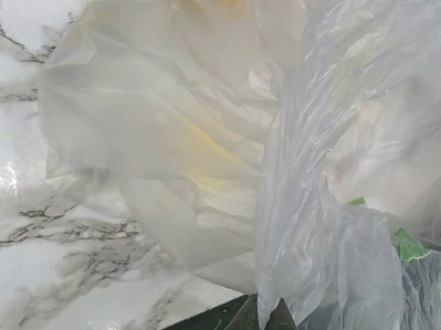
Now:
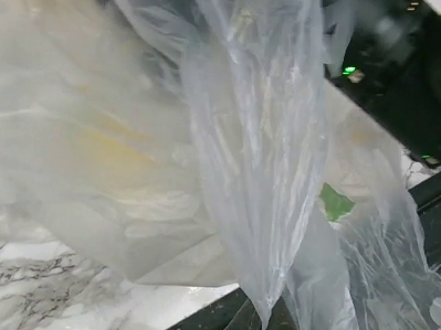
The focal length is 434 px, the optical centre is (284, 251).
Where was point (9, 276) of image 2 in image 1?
[78, 234]
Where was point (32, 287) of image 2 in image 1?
[97, 247]
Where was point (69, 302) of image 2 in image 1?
[128, 267]
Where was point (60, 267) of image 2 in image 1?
[124, 232]
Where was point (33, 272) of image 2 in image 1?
[100, 233]
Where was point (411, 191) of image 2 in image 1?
out of view
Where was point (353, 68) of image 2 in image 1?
moved
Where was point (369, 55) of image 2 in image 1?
moved
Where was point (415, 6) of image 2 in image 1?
moved
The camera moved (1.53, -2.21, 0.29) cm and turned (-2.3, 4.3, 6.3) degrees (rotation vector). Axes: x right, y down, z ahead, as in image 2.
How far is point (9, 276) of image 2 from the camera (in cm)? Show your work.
Match in image 1: (78, 234)
Lens distortion: small
Corrected for the turn = (78, 234) rotated by (2.3, -4.3, -6.3) degrees = (35, 241)
Shift in y = 241 - 276 = -35 px
Pixels from centre = 241 - 251 = -10 px
Depth = (focal length × move down - pixels from centre × move ahead) / shift = (434 × (-2.21) - (-10) × 0.29) / (-35) = (-959.14 - (-2.9)) / (-35) = -956.24 / (-35) = 27.3 cm
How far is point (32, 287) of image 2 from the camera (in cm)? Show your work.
Match in image 1: (97, 247)
Lens distortion: small
Corrected for the turn = (97, 247) rotated by (2.3, -4.3, -6.3) degrees = (57, 252)
Shift in y = 252 - 287 = -35 px
Pixels from centre = 252 - 251 = 1 px
Depth = (focal length × move down - pixels from centre × move ahead) / shift = (434 × (-2.21) - 1 × 0.29) / (-35) = (-959.14 - 0.29) / (-35) = -959.43 / (-35) = 27.4 cm
